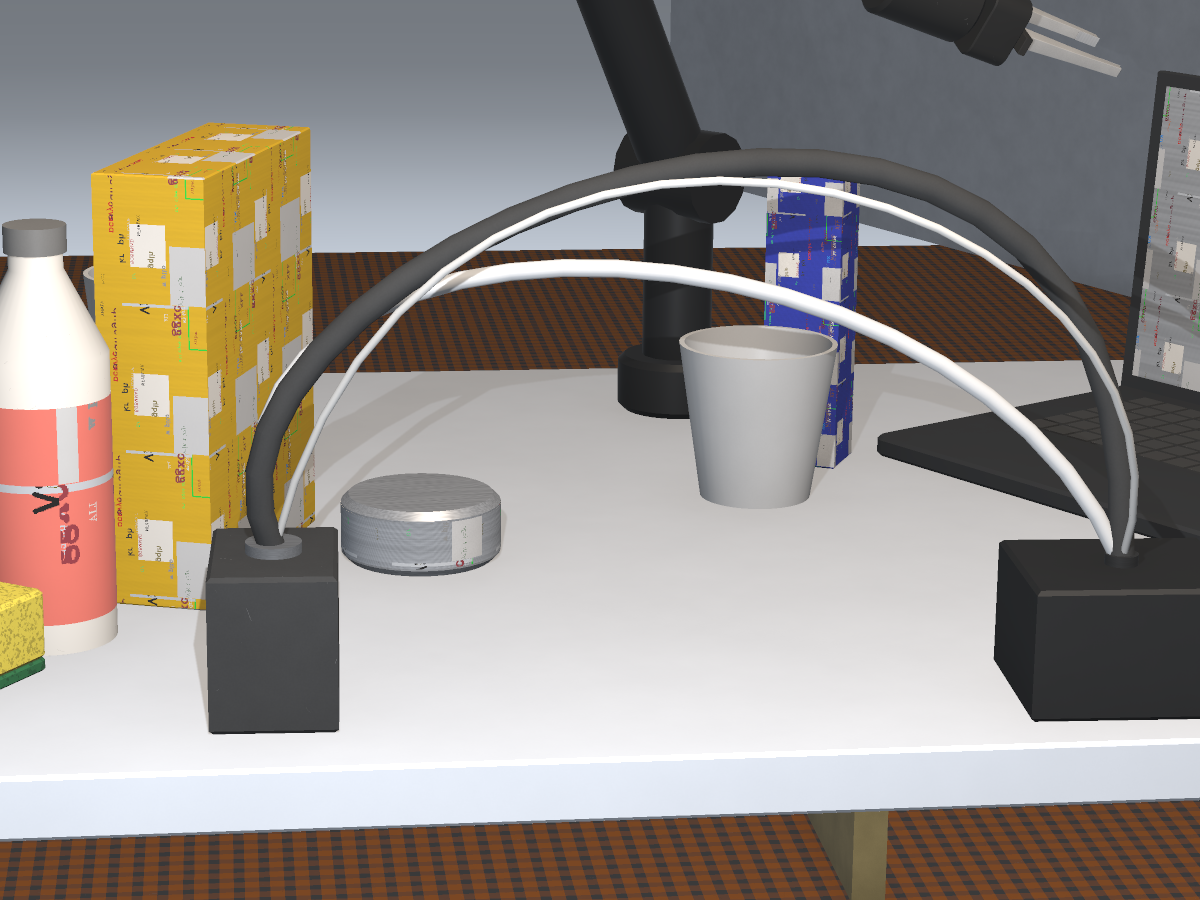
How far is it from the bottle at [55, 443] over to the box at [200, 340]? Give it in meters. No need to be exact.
0.1 m or so.

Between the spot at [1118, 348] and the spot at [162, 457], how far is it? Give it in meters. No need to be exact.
Approximately 4.0 m.

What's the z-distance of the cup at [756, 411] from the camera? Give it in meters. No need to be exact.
1.7 m, roughly.

